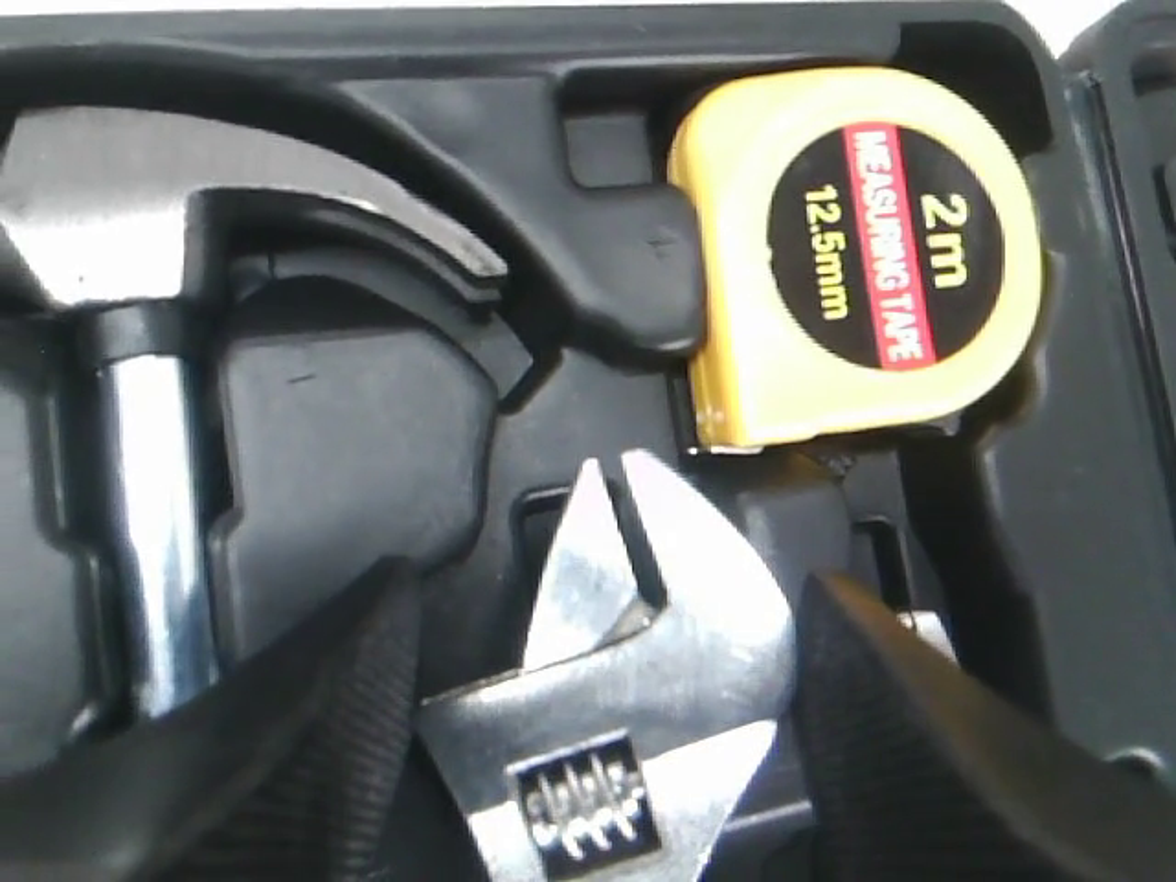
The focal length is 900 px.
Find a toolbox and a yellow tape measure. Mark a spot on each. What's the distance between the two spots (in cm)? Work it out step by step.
Toolbox: pixel (331, 441), depth ≈ 12.6 cm
Yellow tape measure: pixel (866, 256), depth ≈ 14.1 cm
Gap in the image plane ≈ 8.4 cm
Depth gap = 14.1 − 12.6 = 1.5 cm
Total distance = √(gap in the image plane² + depth gap²) = √(8.4² + 1.5²) = 8.5 cm
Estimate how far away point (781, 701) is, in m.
0.114
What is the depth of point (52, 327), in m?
0.121
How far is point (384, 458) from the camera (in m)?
0.127
